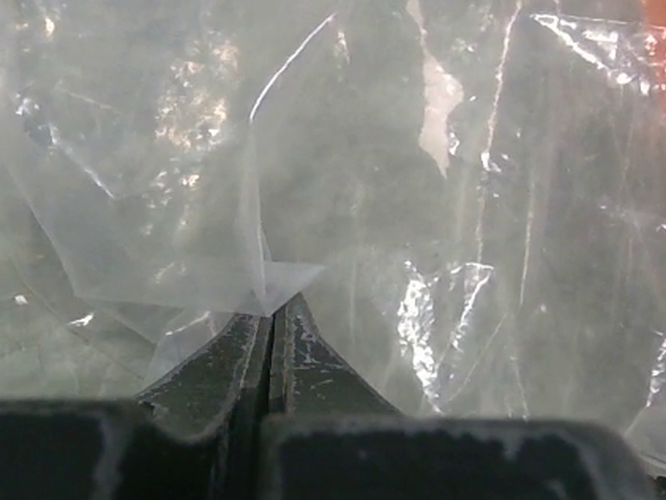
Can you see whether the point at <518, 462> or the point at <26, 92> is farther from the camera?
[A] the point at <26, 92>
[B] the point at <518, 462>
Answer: [A]
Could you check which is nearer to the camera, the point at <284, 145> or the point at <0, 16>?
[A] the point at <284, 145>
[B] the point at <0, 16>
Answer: [B]
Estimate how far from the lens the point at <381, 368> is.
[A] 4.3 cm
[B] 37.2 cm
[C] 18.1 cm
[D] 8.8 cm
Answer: [C]
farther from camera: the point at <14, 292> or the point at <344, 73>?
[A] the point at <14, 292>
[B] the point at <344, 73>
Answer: [B]
